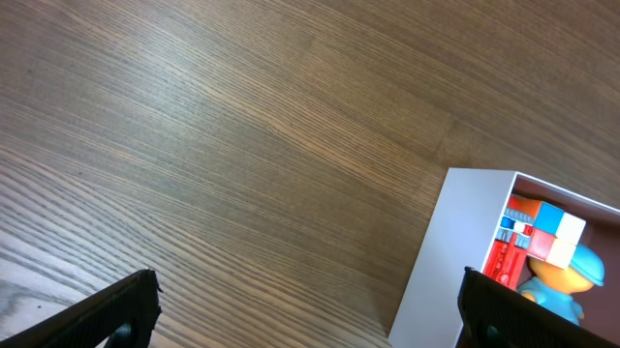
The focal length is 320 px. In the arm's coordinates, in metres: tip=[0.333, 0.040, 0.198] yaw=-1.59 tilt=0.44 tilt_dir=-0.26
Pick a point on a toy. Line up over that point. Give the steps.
Toy: at (547, 289)
Where the gripper would land: (284, 203)
Error right in the image ≈ 0.262 m
Error up in the image ≈ -0.083 m
Image right, in the arm's axes = (cos(yaw), sin(yaw)) = (cos(-1.59), sin(-1.59)) = (-0.019, -1.000)
Image up, in the arm's axes = (-sin(yaw), cos(yaw)) = (1.000, -0.019)
Move = error right × image right + error up × image up = 0.262 × (-0.019, -1.000) + (-0.083) × (1.000, -0.019) = (-0.088, -0.260) m
New position = tip + move = (0.333, 0.040) + (-0.088, -0.260) = (0.245, -0.220) m
Distance to move = √((-0.088)² + (-0.260)²) = 0.274 m
Lined up before moving (within 0.02 m)? 0.274 ≥ 0.02, so no
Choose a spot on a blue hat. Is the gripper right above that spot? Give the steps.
Blue hat: at (586, 264)
Where the gripper would land: (284, 203)
Error right in the image ≈ 0.284 m
Error up in the image ≈ -0.052 m
Image right, in the arm's axes = (cos(yaw), sin(yaw)) = (cos(-1.59), sin(-1.59)) = (-0.019, -1.000)
Image up, in the arm's axes = (-sin(yaw), cos(yaw)) = (1.000, -0.019)
Move = error right × image right + error up × image up = 0.284 × (-0.019, -1.000) + (-0.052) × (1.000, -0.019) = (-0.057, -0.283) m
New position = tip + move = (0.333, 0.040) + (-0.057, -0.283) = (0.276, -0.243) m
Distance to move = √((-0.057)² + (-0.283)²) = 0.289 m
Lined up (within 0.02 m)? 0.289 ≥ 0.02, so no
